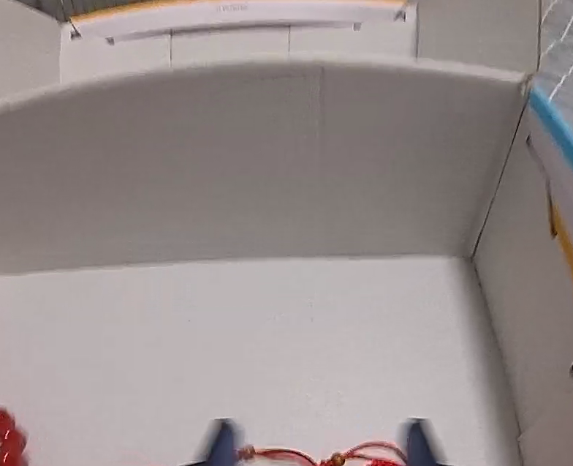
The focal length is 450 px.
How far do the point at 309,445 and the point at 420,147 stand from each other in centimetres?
14.7

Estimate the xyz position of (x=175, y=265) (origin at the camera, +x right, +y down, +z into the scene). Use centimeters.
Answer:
(-6.6, 1.8, 26.3)

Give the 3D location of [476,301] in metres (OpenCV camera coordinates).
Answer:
(0.106, 0.036, 0.235)

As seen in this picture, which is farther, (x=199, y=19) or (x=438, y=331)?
(x=199, y=19)

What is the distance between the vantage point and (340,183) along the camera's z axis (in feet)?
0.73

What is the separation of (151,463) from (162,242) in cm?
12.2

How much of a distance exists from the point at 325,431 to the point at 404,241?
0.12 meters

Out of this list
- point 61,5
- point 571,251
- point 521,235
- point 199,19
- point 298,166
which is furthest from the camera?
point 61,5

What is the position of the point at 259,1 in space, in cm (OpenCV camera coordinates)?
(-2.9, -22.0, 38.8)

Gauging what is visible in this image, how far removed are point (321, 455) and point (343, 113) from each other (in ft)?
0.50

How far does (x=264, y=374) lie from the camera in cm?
21.0

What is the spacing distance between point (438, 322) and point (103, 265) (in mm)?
200

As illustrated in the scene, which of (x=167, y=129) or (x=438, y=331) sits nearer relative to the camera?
(x=167, y=129)

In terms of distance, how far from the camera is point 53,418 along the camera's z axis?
197 millimetres

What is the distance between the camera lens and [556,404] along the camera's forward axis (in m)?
0.15

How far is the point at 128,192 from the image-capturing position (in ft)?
0.74

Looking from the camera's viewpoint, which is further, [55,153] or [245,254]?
[245,254]

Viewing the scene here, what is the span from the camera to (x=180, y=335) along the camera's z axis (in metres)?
0.23

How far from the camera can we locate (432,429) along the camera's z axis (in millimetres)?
185

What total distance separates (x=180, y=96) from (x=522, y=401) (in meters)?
0.21

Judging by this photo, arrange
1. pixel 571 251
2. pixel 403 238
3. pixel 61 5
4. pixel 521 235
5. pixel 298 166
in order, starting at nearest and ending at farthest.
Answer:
pixel 571 251
pixel 521 235
pixel 298 166
pixel 403 238
pixel 61 5

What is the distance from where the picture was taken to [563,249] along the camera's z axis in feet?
0.49

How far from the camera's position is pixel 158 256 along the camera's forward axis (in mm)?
259
